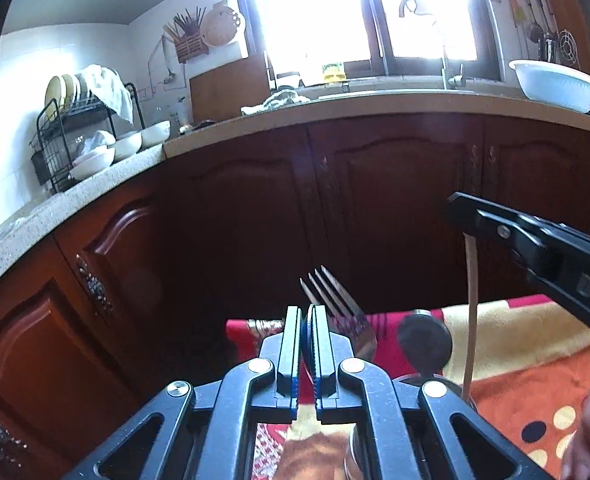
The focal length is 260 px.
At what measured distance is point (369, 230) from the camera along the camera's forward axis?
0.643 metres

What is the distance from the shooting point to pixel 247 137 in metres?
0.589

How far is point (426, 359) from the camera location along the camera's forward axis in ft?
0.453

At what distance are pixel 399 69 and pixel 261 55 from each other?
591mm

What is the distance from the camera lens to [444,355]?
135 millimetres

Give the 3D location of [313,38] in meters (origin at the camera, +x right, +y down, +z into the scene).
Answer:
(0.071, -0.908, 0.931)

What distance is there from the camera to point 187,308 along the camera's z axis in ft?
2.400

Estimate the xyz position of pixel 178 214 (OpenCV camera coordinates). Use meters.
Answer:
(-0.347, -0.076, 0.728)

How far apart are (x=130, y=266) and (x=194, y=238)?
25.3cm

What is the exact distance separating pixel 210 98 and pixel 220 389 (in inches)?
48.79

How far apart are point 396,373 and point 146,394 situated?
59.7 cm

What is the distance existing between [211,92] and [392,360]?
1.214 m

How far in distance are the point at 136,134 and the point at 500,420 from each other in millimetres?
1119

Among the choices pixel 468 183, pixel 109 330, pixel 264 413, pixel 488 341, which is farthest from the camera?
pixel 468 183

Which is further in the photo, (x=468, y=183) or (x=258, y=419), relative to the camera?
(x=468, y=183)

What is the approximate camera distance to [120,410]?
0.408m

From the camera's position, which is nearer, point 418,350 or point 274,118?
point 418,350

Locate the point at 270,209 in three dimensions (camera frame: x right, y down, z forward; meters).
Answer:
(-0.063, -0.078, 0.671)

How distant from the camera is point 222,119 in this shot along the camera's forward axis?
1054mm

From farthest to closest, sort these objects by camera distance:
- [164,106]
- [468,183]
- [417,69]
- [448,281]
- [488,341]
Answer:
1. [164,106]
2. [417,69]
3. [448,281]
4. [468,183]
5. [488,341]

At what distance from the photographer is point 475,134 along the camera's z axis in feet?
1.504

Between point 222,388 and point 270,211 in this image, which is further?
point 270,211

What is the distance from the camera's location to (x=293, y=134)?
566mm
